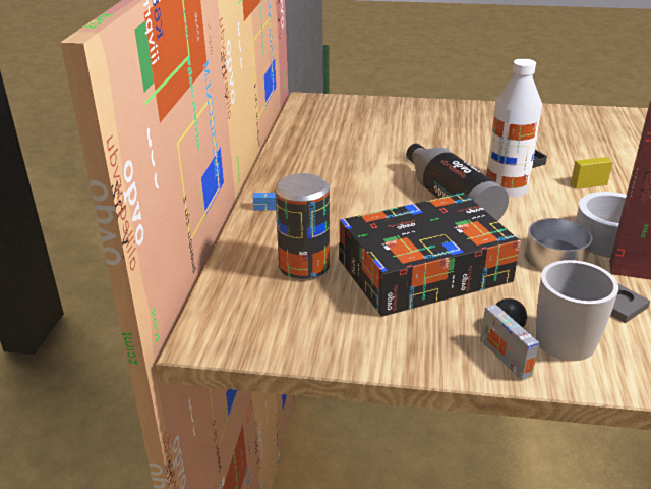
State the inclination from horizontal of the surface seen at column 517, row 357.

90 deg

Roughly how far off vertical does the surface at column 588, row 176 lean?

0 deg

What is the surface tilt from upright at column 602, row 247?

0 deg

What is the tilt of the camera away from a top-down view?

57 deg

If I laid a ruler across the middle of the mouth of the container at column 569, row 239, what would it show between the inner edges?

7.5 centimeters

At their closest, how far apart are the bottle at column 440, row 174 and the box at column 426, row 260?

0.5 centimeters

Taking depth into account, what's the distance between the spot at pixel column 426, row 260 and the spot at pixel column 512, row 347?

14.3 centimeters

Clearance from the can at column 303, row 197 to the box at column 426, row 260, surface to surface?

1.5 centimeters

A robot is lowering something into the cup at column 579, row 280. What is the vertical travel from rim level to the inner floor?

7.9 centimeters

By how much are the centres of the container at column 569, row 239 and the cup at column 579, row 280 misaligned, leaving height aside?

17.0 centimeters

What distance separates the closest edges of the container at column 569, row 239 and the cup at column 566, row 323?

9.3 centimeters

